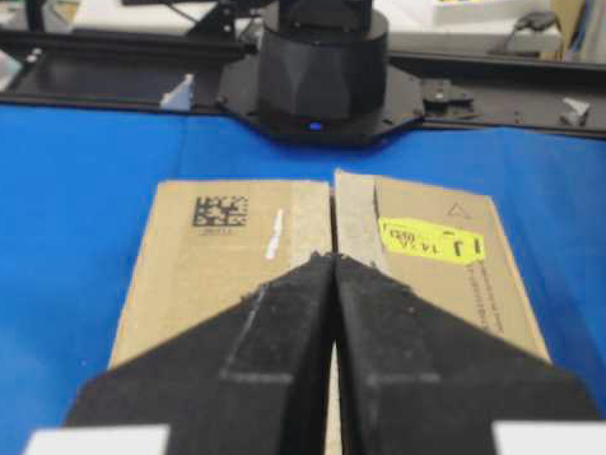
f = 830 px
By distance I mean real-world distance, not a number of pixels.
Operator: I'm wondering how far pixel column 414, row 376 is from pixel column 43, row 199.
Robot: It comes to 62.2 cm.
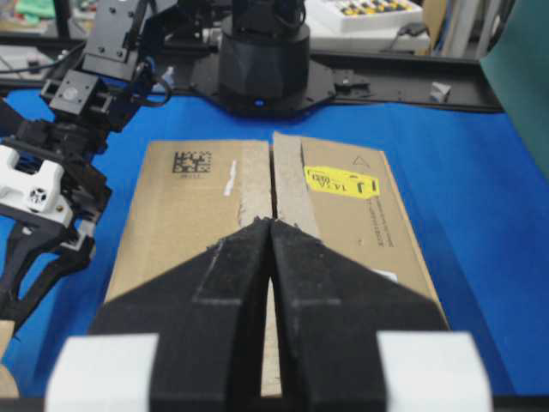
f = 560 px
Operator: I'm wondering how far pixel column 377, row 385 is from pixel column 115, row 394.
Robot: It comes to 3.7 cm.
